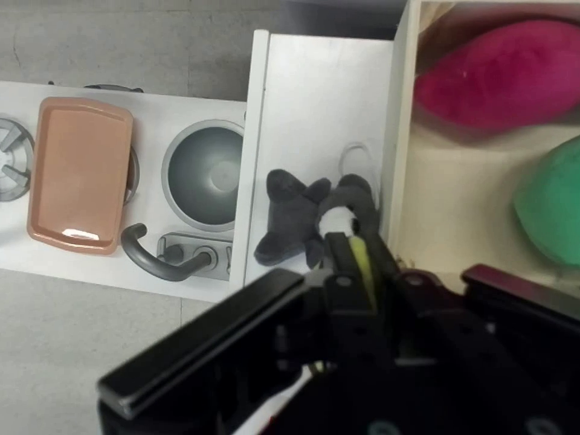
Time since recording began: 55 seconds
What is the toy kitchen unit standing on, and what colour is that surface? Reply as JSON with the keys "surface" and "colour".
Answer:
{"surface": "floor", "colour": "grey"}
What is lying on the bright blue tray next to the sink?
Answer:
The tray is orange-brown, and it's empty.
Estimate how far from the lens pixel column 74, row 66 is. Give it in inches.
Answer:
~42.8 in
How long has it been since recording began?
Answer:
It has been 55 seconds since recording began.
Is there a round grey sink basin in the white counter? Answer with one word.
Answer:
Yes
